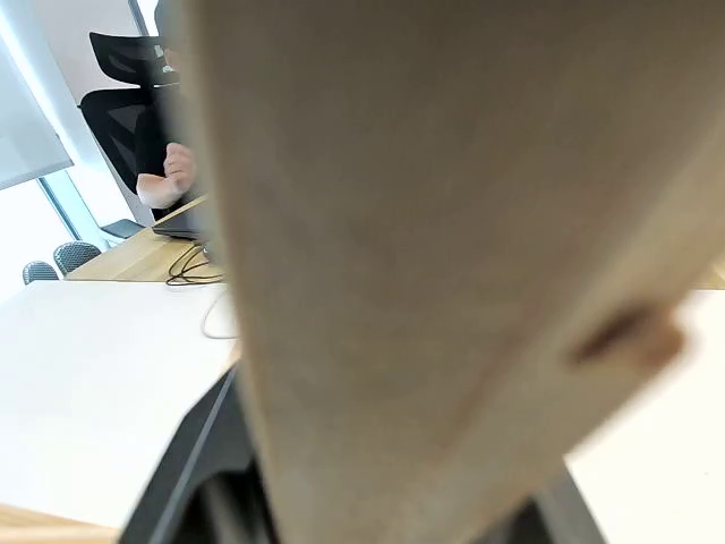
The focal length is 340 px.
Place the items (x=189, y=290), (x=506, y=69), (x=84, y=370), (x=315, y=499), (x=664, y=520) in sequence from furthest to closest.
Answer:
(x=189, y=290), (x=84, y=370), (x=664, y=520), (x=315, y=499), (x=506, y=69)

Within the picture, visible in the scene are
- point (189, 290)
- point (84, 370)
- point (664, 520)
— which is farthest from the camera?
point (189, 290)

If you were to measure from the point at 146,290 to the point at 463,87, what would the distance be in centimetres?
47.7

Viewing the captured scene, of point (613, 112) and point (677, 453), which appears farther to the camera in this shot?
point (677, 453)

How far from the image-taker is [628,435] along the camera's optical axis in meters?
0.220

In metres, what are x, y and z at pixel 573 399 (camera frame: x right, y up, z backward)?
(0.030, -0.015, -0.049)

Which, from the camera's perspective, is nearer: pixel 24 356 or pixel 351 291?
pixel 351 291

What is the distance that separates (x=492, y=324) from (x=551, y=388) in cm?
1.3

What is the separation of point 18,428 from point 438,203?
391mm

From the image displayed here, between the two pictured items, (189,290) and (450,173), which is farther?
(189,290)

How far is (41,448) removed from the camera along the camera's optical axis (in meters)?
0.259

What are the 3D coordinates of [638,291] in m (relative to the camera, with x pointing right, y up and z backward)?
(0.034, 0.000, -0.043)

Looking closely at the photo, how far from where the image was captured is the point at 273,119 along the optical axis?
0.129 feet

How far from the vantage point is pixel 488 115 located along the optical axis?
38 mm

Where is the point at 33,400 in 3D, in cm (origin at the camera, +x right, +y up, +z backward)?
(-28.9, -9.6, -30.0)

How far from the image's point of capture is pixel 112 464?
0.243 m

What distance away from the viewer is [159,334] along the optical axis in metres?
0.354

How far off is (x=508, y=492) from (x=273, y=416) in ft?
0.129

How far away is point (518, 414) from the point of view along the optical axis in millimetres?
51

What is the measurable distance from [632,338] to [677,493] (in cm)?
23.0

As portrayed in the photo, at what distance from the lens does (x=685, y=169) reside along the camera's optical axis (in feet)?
0.124

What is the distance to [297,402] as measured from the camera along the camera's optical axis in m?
0.053

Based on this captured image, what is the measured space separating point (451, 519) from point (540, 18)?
70 millimetres
